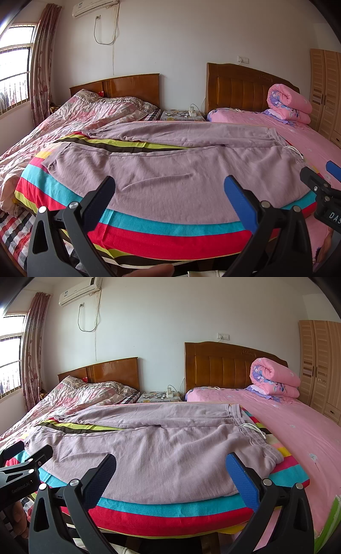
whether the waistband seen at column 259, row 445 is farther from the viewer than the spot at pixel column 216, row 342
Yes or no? no
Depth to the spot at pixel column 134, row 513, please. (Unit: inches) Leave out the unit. 6.8
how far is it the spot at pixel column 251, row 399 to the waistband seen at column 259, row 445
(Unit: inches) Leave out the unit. 39.0
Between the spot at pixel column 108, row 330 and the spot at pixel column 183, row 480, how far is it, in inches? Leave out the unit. 76.4
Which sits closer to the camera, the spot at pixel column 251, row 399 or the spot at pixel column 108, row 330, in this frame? spot at pixel column 251, row 399
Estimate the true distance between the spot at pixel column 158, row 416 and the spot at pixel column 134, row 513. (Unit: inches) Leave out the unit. 14.2
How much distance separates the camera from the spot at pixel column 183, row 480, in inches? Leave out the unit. 9.0
